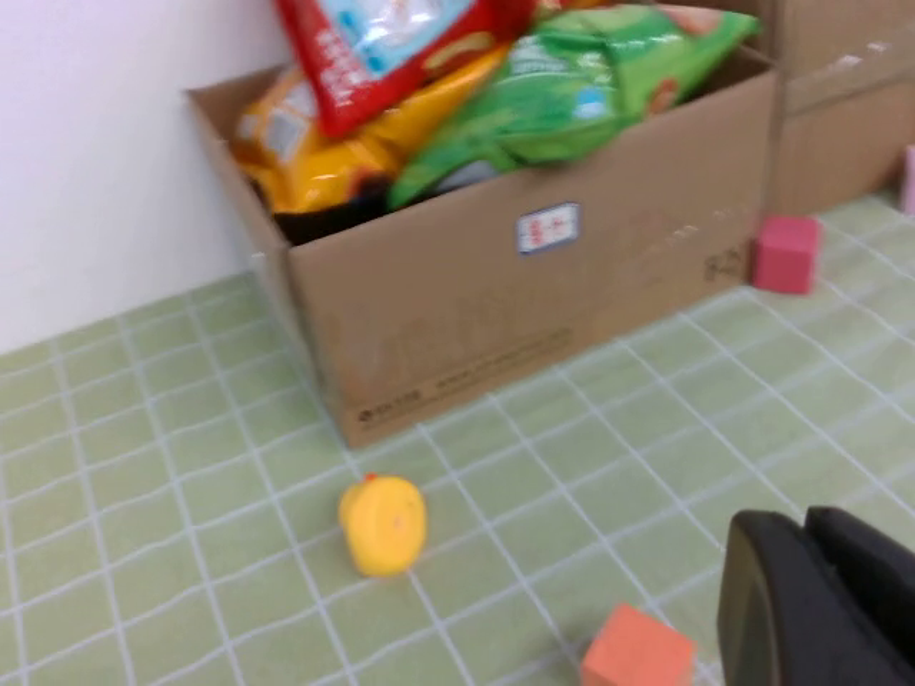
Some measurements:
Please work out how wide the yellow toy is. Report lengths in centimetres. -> 4.4
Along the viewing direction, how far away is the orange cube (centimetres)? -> 37.3
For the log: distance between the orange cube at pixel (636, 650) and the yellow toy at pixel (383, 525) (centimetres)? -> 13.7
